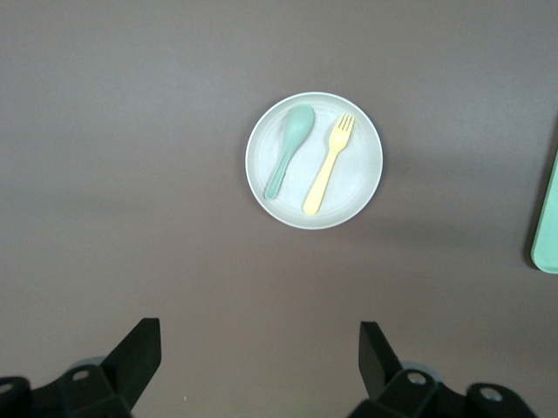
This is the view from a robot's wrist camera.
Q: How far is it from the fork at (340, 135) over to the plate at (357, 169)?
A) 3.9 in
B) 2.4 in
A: B
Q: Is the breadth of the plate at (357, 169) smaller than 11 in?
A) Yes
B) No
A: A
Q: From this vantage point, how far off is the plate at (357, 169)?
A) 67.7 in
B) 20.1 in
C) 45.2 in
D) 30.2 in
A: B
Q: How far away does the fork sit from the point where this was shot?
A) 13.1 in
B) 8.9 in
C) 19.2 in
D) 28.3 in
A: C
